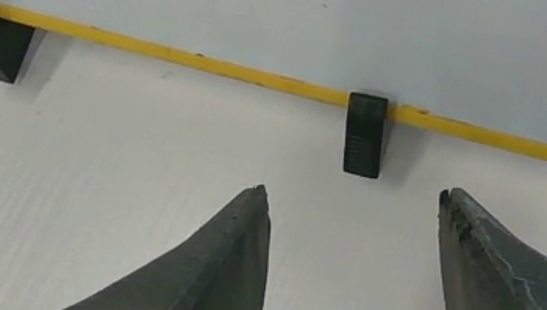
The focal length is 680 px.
> From where the camera is, is the point at <207, 291> the more distant one compared to the point at <75, 136>? Write 1 for yes and 0 for no.
0
> Now find how far the point at <268, 174> is from the point at <363, 288>.
5.6 cm
> Guess how far the point at <14, 135> is from the lens.
28.6 cm
> Between the point at <35, 259> and the point at <35, 5>, how far is it?
9.5 cm
> Range to the point at <35, 259>?
26.9 cm
> Find the distance between the point at <75, 136> and the point at <14, 135>.
2.6 cm
